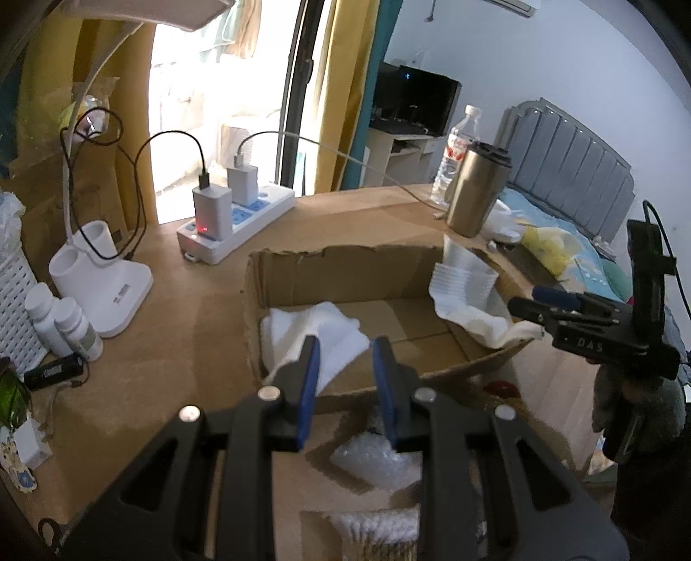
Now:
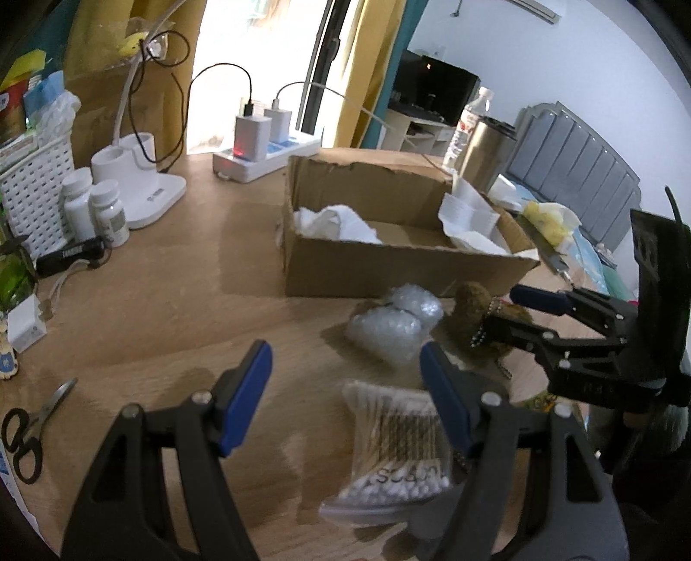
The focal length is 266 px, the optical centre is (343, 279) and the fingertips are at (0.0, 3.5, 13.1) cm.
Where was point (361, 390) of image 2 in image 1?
[348, 522]
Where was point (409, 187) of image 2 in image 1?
[394, 261]
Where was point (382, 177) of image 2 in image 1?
[361, 256]
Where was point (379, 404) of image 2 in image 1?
[364, 535]
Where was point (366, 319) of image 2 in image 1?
[348, 450]
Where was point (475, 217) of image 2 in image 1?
[470, 282]
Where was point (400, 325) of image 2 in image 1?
[384, 456]
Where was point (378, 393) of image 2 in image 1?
[364, 527]
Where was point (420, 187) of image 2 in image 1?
[407, 258]
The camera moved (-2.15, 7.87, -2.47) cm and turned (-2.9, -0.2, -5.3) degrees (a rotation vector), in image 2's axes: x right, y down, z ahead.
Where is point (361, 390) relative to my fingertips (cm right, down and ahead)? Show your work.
Same point in image 1: (348, 522)
Lens distortion: too large to triangulate
Depth ≈ 13.9 cm
Right of the camera ≈ 1.0 cm
Down from the camera ≈ 6.2 cm
Offset = (right, down, depth) − fingertips = (1.0, 6.2, 13.9) − (0.0, 3.5, 13.1) = (1.0, 2.7, 0.8) cm
Between the fingers? no
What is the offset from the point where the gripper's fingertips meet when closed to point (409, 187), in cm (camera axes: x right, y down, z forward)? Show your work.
Same point in image 1: (394, 261)
Lens distortion: too large to triangulate
Depth ≈ 28.1 cm
Right of the camera ≈ 7.4 cm
Down from the camera ≈ -10.4 cm
Offset = (right, down, depth) − fingertips = (7.4, -10.4, 28.1) − (0.0, 3.5, 13.1) = (7.4, -13.9, 15.0) cm
Between the fingers? no
